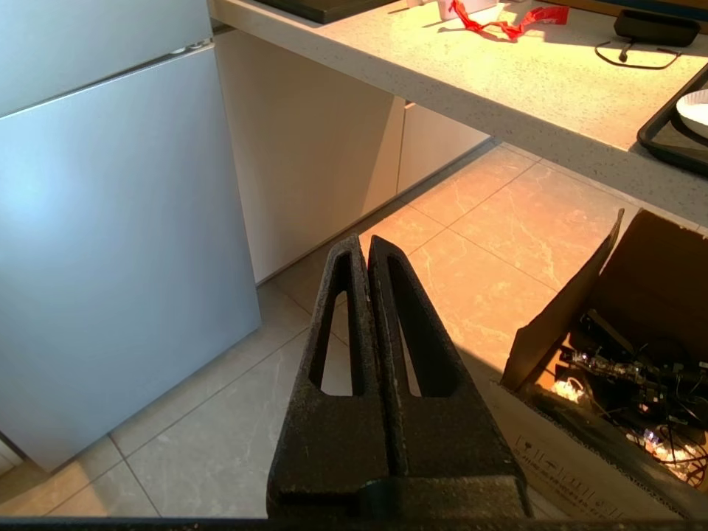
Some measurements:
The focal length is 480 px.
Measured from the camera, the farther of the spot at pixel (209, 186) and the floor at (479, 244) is the floor at (479, 244).
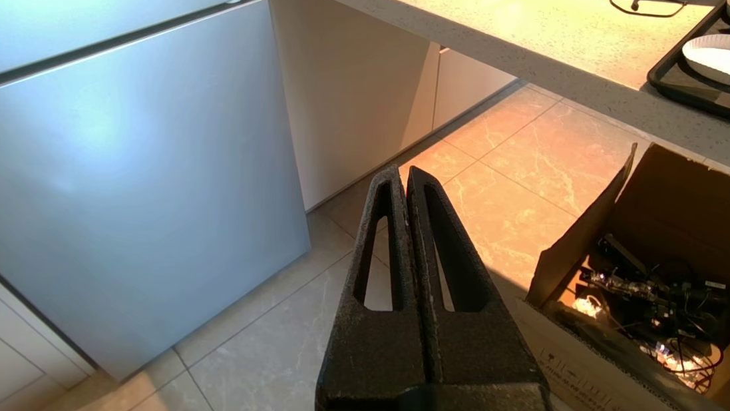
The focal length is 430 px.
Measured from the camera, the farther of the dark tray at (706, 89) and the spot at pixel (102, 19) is the spot at pixel (102, 19).
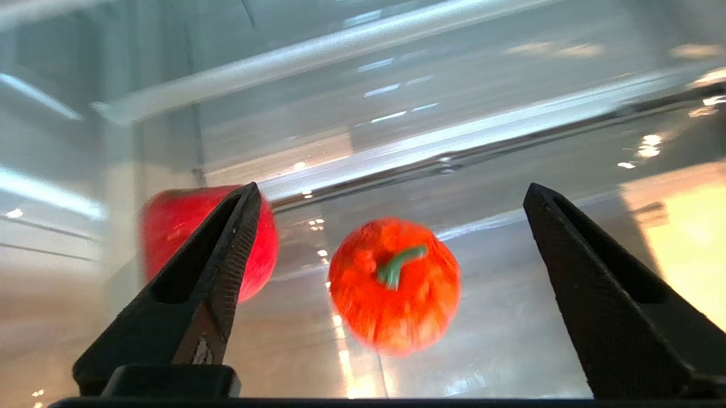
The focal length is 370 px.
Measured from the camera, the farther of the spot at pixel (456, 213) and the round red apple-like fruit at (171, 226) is the spot at pixel (456, 213).
